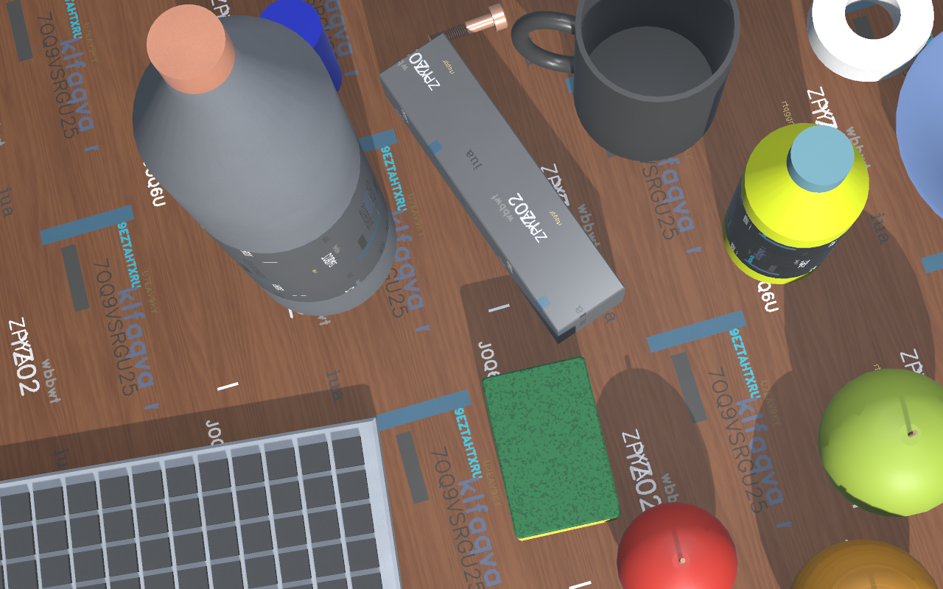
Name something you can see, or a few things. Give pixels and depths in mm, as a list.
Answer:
- mug (642, 65): 842 mm
- bottle (794, 202): 699 mm

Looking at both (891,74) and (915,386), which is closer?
(915,386)

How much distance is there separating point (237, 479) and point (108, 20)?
29.9 centimetres

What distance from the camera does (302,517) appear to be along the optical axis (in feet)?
2.58

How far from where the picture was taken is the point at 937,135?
81.8cm

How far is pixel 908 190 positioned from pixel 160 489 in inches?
18.12

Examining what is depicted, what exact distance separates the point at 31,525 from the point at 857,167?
489mm

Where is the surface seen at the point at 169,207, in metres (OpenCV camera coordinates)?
(-0.180, -0.052, 0.846)

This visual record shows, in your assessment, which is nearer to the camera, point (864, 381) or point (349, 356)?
point (864, 381)

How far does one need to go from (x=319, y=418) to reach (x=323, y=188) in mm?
222

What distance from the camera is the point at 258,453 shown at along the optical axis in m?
0.80

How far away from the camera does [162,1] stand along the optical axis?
2.867 ft

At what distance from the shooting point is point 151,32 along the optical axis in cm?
53.4

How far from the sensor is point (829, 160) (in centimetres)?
67.7

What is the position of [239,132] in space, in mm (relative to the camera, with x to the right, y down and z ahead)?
(-93, -65, 568)

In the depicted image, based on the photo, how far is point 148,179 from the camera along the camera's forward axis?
0.85m

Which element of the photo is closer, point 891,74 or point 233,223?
point 233,223

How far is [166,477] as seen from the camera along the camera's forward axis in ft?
2.61
